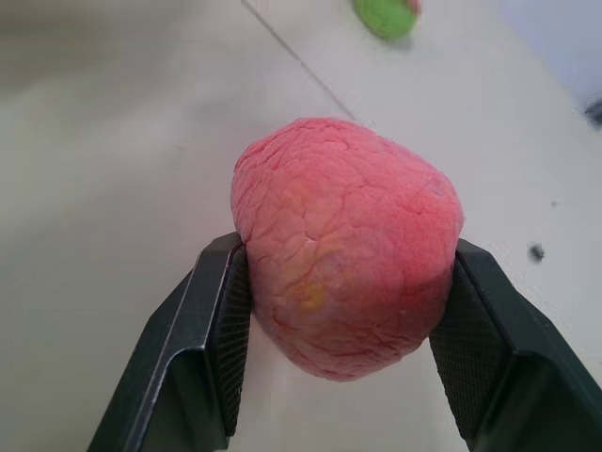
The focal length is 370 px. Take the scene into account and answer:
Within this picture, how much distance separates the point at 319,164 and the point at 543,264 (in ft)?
0.766

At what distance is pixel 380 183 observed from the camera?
0.241ft

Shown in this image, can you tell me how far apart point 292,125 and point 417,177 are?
0.109 ft

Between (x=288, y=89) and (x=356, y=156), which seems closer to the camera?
(x=356, y=156)

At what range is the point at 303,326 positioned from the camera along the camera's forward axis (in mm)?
73

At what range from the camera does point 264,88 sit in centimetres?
18.7

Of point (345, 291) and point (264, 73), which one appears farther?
point (264, 73)

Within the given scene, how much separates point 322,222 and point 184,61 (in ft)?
0.429

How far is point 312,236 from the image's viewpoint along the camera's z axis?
0.231 ft

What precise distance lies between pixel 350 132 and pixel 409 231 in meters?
0.028

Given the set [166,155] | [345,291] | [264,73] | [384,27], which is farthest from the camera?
[384,27]

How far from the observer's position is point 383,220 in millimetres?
70

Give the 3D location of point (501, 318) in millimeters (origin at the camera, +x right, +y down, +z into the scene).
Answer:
(35, 16, 62)

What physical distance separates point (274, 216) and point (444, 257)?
0.035 meters

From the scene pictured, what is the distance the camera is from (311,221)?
0.235ft

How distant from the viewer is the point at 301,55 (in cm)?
22.1

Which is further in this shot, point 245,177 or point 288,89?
point 288,89

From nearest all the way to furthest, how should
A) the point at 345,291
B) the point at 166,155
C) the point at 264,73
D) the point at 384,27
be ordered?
the point at 345,291
the point at 166,155
the point at 264,73
the point at 384,27

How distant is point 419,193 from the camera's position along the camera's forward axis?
74 mm

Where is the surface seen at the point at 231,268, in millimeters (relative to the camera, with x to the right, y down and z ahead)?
(-13, 9, 73)

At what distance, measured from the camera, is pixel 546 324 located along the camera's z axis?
63mm

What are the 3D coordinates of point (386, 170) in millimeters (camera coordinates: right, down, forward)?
(18, -11, 75)
